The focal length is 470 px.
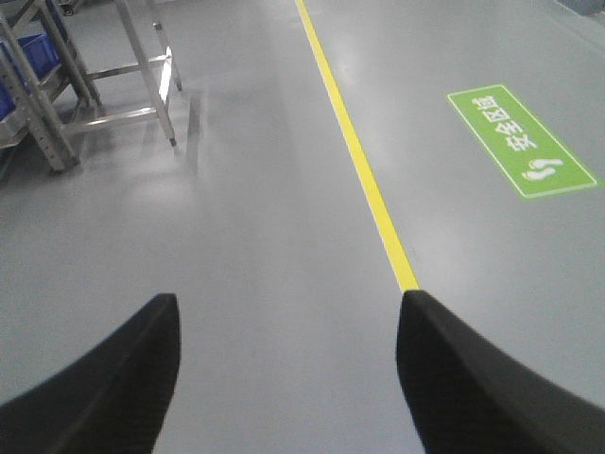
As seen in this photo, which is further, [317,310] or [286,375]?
[317,310]

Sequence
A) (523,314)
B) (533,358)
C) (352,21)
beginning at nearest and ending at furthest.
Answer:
(533,358) < (523,314) < (352,21)

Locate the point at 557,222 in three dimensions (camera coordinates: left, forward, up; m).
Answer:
(-0.842, 1.493, -0.054)

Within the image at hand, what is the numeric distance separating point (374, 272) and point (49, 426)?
1422 mm

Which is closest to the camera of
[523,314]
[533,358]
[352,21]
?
[533,358]

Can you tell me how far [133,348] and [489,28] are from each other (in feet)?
9.713

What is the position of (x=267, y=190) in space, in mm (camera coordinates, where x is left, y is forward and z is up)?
(96, 1831, 60)

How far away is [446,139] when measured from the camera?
6.262 ft

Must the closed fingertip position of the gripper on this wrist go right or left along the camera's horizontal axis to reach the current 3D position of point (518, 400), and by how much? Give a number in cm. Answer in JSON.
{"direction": "right", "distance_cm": 3.4}

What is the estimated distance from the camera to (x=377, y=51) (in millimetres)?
2614

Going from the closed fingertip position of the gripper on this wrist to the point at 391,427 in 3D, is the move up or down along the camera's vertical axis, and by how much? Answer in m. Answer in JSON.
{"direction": "down", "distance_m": 0.486}

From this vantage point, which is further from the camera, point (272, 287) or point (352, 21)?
point (352, 21)

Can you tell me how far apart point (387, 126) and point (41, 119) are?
1.487m

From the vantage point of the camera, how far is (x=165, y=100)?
7.068 ft

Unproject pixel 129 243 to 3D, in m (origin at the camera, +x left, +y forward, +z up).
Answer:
(0.593, 1.722, -0.139)

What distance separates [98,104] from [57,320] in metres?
1.477

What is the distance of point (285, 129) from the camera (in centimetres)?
215.2

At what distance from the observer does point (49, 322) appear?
1.498m

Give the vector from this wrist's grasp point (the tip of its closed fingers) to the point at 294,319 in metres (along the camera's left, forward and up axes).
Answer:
(-0.008, 1.239, -0.300)

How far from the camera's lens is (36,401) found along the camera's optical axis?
7.2cm

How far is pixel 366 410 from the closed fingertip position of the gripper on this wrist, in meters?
1.128

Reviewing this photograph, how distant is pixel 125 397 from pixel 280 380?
1.215 metres

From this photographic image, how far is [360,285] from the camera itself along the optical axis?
1418mm

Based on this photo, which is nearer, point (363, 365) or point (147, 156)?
point (363, 365)

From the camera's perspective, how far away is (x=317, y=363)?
124.5 cm

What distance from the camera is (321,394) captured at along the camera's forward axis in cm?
117.8

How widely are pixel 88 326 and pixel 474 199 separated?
1332 mm
